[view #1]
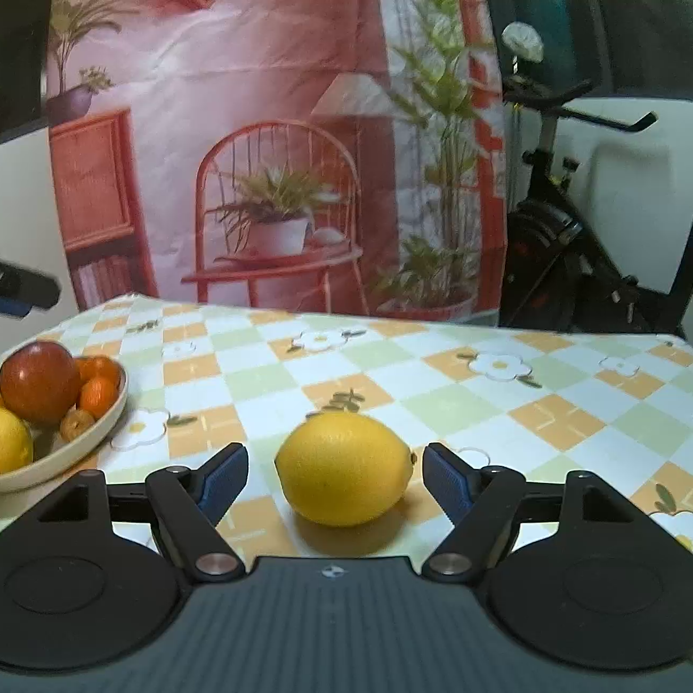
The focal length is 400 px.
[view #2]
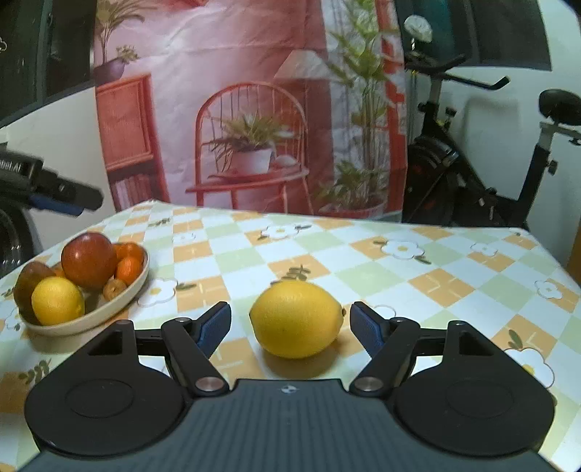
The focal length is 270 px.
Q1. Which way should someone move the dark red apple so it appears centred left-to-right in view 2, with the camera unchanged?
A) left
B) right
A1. B)

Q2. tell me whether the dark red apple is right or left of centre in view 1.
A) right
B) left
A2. B)

